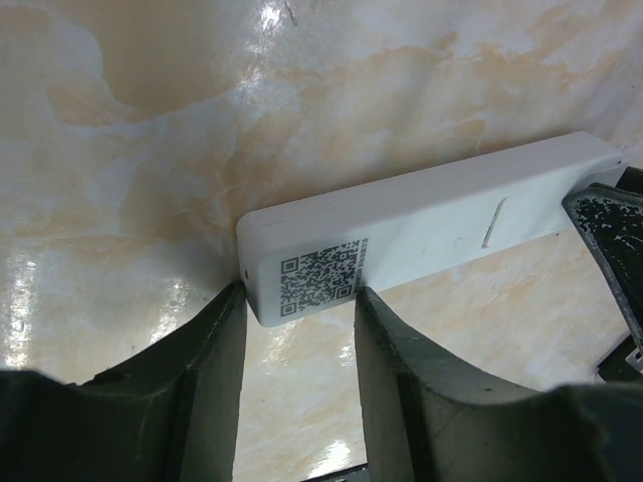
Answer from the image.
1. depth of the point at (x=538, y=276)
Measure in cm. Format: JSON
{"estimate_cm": 25.5}
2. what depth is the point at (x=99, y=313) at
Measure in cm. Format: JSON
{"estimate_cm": 12.8}
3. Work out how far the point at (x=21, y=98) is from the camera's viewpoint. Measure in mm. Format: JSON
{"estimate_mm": 85}
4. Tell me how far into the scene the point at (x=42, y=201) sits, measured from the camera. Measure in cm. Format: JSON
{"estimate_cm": 10.0}
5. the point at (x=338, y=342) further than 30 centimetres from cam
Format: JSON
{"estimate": false}
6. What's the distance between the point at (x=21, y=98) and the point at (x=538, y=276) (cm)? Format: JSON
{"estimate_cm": 25.6}
